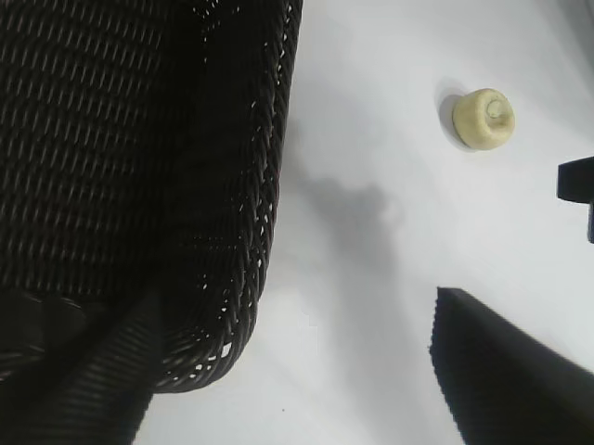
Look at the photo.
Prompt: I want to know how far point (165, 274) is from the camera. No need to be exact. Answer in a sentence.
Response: In camera coordinates, point (165, 274) has a depth of 333 mm.

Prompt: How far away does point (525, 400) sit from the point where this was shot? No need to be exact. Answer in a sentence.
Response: From where the picture was taken, point (525, 400) is about 83 mm away.

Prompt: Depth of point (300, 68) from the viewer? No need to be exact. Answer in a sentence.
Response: Relative to the camera, point (300, 68) sits at a depth of 446 mm.

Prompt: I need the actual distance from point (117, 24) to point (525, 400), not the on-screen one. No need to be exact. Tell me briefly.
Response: Straight-line distance, point (117, 24) to point (525, 400): 375 mm.

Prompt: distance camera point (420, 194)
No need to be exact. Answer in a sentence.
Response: Point (420, 194) is at a depth of 484 mm.

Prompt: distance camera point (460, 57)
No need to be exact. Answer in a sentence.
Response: From where the picture was taken, point (460, 57) is about 562 mm away.

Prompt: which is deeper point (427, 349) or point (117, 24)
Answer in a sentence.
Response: Of point (427, 349) and point (117, 24), the more remote from the camera is point (427, 349).

